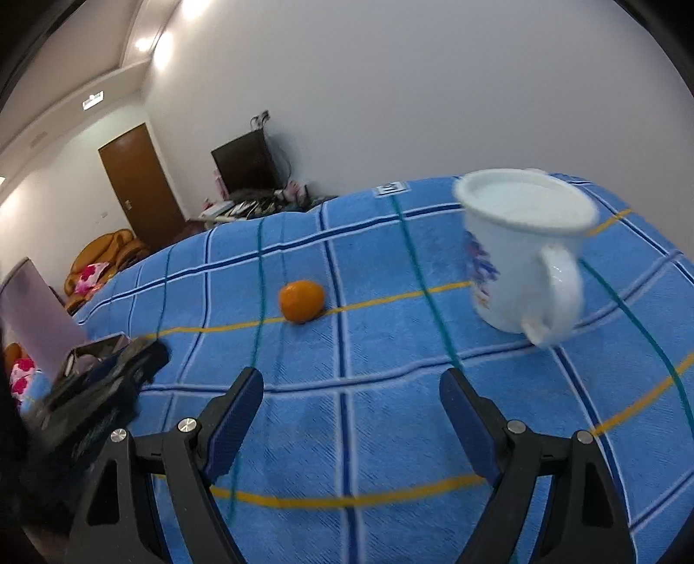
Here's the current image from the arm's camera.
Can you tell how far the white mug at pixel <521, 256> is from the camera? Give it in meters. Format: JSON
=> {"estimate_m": 0.124}
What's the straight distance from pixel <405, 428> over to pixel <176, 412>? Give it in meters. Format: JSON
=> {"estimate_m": 0.184}
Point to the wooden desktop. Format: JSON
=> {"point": null}
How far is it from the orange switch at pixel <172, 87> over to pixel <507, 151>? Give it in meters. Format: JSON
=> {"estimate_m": null}
